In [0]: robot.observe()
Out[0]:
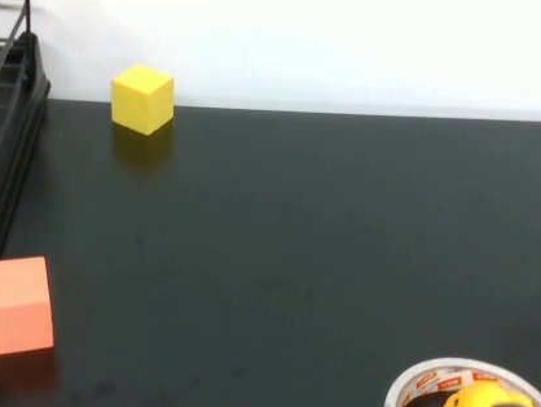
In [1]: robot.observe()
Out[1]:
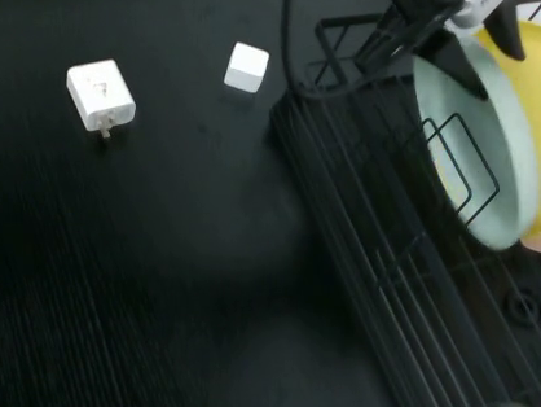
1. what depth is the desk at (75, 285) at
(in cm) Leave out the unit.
62.7
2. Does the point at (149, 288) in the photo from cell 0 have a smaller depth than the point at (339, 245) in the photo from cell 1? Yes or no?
yes
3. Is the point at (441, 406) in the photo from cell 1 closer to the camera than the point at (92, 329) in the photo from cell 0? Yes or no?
no
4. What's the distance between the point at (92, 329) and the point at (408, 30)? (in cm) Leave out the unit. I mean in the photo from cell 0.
38.6
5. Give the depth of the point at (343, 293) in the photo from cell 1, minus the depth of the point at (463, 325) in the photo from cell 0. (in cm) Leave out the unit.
20.3
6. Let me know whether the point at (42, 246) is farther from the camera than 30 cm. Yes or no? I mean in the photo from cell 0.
yes
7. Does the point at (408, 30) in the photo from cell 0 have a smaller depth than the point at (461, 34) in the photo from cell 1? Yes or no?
no
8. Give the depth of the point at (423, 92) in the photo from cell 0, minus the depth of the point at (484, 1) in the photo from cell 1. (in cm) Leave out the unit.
22.1
